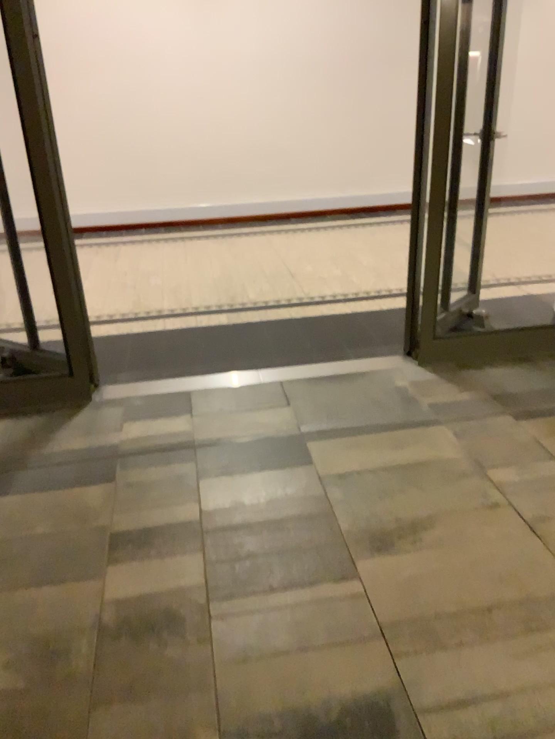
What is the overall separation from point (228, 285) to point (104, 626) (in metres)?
3.12

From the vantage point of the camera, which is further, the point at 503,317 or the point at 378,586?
the point at 503,317

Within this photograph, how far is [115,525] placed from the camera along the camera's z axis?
2119 mm

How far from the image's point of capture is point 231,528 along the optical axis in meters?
2.08

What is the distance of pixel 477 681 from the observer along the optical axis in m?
1.52

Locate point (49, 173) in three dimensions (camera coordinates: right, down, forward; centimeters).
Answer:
(-98, -81, 266)

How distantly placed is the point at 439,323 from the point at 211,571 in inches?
82.2

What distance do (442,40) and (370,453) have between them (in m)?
1.75

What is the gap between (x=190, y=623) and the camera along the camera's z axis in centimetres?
172

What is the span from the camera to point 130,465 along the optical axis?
2463mm

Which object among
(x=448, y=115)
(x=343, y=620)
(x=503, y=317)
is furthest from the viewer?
(x=503, y=317)

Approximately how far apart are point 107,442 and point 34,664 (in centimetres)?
111

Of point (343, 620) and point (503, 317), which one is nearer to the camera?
point (343, 620)

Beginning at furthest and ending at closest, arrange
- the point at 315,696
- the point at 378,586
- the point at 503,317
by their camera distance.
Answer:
the point at 503,317
the point at 378,586
the point at 315,696

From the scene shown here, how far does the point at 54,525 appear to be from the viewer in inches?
84.1

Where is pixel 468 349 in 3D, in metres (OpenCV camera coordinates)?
(0.99, -0.06, 3.20)

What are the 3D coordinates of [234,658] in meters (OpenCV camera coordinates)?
(-0.11, 0.77, 1.61)

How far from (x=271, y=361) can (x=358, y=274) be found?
164 centimetres

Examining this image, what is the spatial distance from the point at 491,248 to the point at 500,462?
9.02ft

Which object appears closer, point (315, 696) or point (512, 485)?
point (315, 696)

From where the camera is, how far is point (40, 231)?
276cm

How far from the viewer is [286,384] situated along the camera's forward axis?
3086 mm

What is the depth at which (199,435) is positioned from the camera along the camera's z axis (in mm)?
2656
